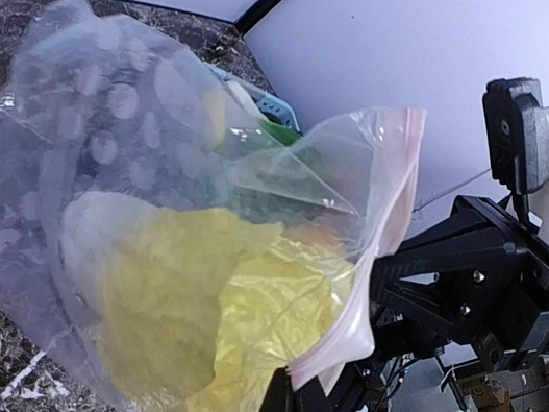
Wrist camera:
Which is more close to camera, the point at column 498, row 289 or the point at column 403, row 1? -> the point at column 498, row 289
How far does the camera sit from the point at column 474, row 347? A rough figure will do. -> about 7 inches
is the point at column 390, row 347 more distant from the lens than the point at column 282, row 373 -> yes
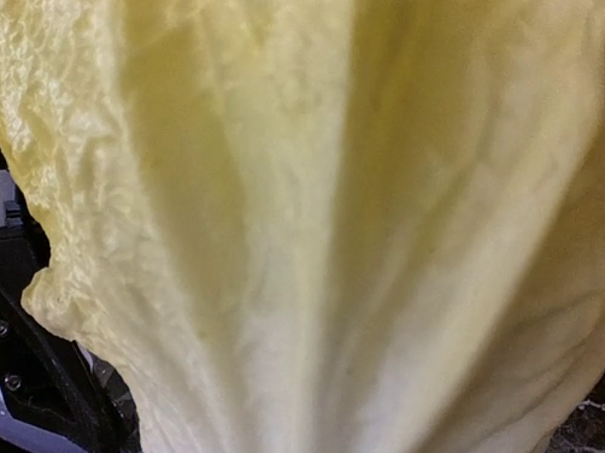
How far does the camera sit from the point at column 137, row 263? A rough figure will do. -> about 2 inches
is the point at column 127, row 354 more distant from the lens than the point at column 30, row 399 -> no
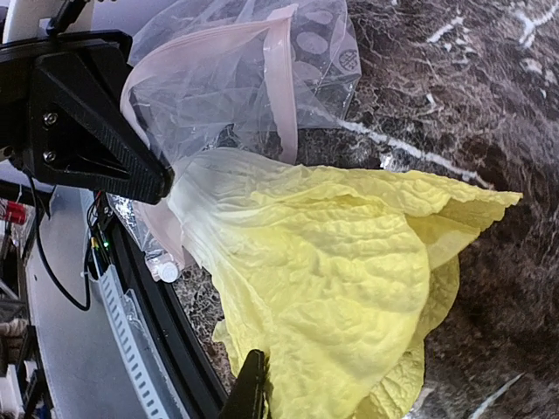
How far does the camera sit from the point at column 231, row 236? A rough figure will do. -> about 5 inches
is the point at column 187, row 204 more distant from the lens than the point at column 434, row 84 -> no
